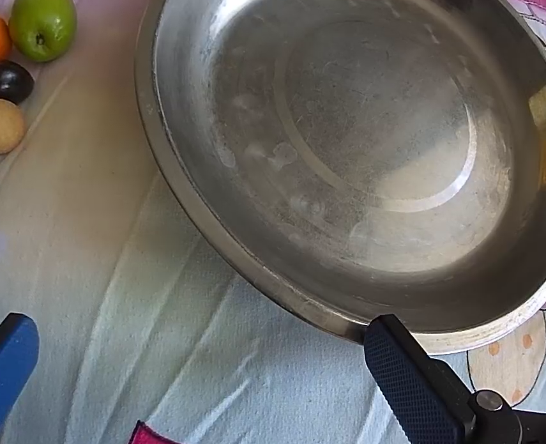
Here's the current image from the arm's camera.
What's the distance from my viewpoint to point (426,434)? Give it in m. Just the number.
0.076
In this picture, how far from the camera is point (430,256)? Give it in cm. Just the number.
16.8
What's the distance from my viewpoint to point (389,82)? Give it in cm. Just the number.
19.6
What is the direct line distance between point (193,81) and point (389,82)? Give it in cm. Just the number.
10.5
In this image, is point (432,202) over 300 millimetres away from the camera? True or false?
False
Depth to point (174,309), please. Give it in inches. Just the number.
5.5
